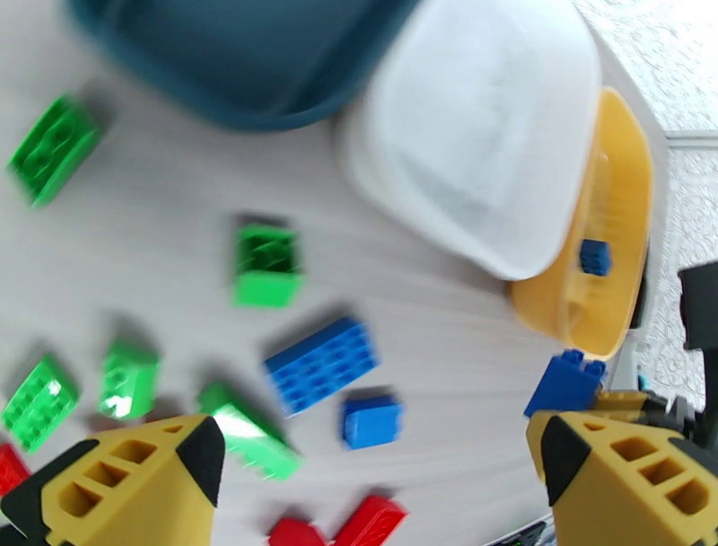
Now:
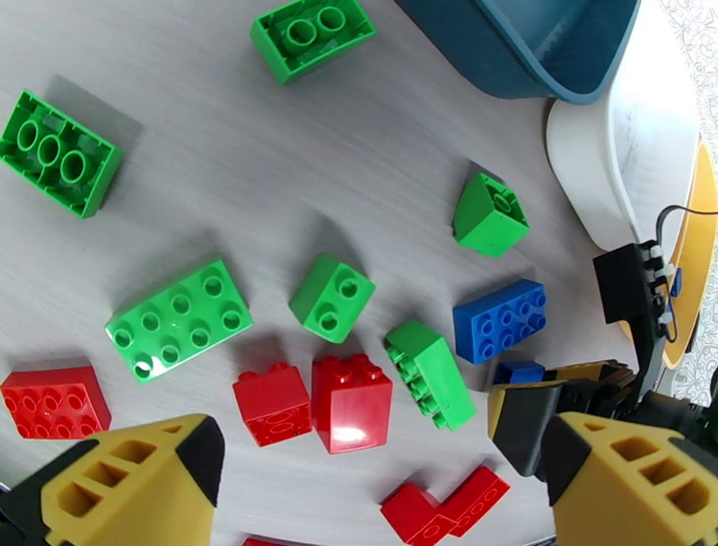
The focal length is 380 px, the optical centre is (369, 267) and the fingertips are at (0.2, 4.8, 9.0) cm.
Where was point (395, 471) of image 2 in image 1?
[267, 508]
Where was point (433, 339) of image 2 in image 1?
[217, 407]
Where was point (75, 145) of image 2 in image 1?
out of view
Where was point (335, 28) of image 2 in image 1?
[65, 140]
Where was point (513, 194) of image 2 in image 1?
[293, 234]
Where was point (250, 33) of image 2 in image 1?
[6, 177]
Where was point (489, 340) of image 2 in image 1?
[299, 393]
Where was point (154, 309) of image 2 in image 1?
[19, 402]
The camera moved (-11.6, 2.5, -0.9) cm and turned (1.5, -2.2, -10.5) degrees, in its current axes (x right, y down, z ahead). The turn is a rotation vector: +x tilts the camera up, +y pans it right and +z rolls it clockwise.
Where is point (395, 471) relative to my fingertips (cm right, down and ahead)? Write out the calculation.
In image 1: (267, 508)
Lens distortion: too large to triangulate
Depth by eye: about 23.0 cm
Right of the camera: about 1.8 cm
Down from the camera: about 13.9 cm
Offset = (right, down, depth) - fingertips = (1.8, 13.9, 23.0) - (0.2, 4.8, 9.0) = (1.6, 9.1, 14.0) cm
Between the fingers? no
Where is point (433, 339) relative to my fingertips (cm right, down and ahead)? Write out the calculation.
In image 1: (217, 407)
Lens distortion: too large to triangulate
Depth by eye: about 18.5 cm
Right of the camera = (x - centre x) * depth / focal length = (433 - 369) * 18.5 / 380 = 3.1 cm
Down from the camera = (y - centre y) * depth / focal length = (339 - 267) * 18.5 / 380 = 3.5 cm
Offset = (right, down, depth) - fingertips = (3.1, 3.5, 18.5) - (0.2, 4.8, 9.0) = (2.9, -1.3, 9.5) cm
Between the fingers? no
